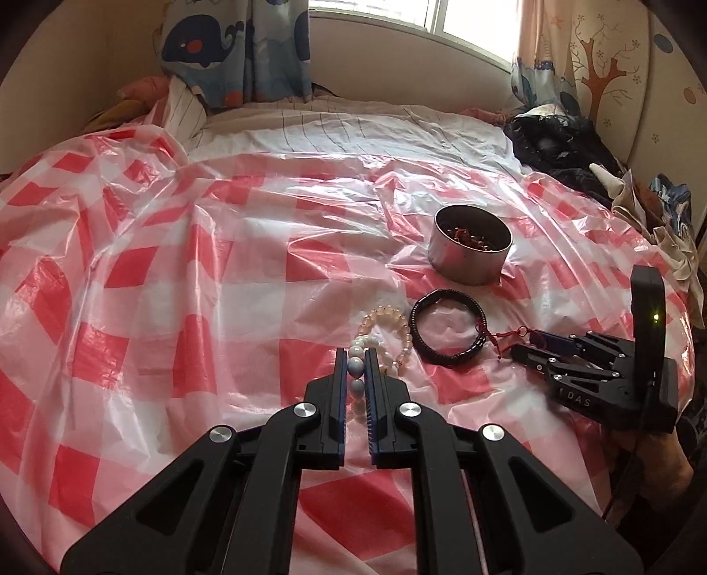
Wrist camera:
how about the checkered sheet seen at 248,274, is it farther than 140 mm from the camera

yes

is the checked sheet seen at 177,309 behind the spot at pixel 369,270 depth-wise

no

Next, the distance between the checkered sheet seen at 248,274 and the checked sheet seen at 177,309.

My estimate is 69 mm.

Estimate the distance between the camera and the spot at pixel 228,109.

Around 662 mm.

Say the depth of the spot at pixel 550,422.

The camera is 154 mm from the spot at pixel 550,422.

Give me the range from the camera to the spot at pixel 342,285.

Somewhere near 227 mm.

